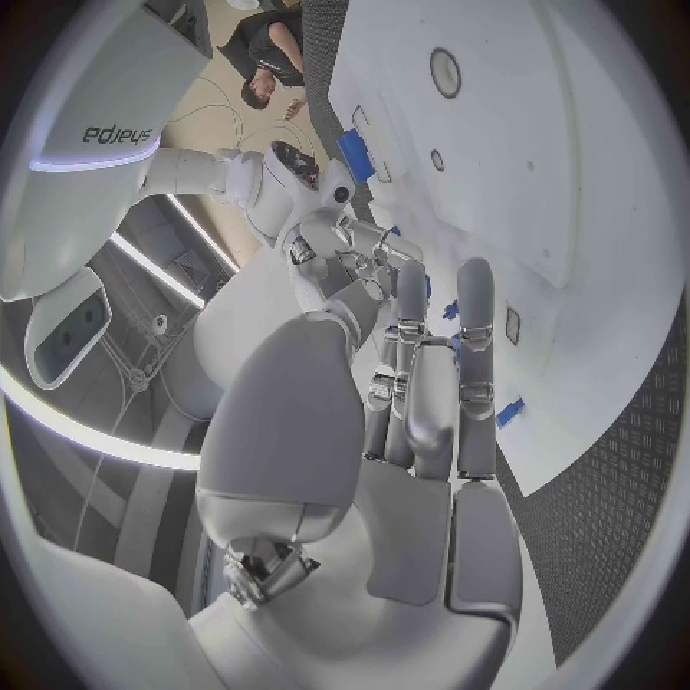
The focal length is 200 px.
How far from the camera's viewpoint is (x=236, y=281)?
1396 millimetres

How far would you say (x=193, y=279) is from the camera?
7.160 ft

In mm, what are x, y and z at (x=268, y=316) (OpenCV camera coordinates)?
(-669, -201, 1592)

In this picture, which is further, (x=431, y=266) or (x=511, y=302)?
(x=431, y=266)

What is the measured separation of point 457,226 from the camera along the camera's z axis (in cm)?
11.6

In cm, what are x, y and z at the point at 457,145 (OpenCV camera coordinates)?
(6.1, -8.7, 7.5)

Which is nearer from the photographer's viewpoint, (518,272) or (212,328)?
(518,272)

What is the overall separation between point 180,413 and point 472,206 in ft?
7.39

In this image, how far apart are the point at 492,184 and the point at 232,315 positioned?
1795 mm

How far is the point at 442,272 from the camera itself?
0.20m

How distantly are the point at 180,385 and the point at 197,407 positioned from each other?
0.26 meters

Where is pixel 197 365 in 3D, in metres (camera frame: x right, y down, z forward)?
(-1.455, 0.155, 1.593)

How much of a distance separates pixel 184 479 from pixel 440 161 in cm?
202.4

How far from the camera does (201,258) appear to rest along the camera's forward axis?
6.932 ft

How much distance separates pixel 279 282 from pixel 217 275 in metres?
1.46

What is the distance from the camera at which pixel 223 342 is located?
159.0 cm

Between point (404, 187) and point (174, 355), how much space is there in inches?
85.90

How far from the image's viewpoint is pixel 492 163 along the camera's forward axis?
60 mm

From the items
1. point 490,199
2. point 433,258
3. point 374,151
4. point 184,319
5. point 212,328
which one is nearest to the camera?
point 490,199

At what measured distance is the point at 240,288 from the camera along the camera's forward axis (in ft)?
4.69

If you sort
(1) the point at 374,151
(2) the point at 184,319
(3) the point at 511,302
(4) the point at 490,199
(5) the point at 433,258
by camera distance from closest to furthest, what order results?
(4) the point at 490,199, (3) the point at 511,302, (1) the point at 374,151, (5) the point at 433,258, (2) the point at 184,319

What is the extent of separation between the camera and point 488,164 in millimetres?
63
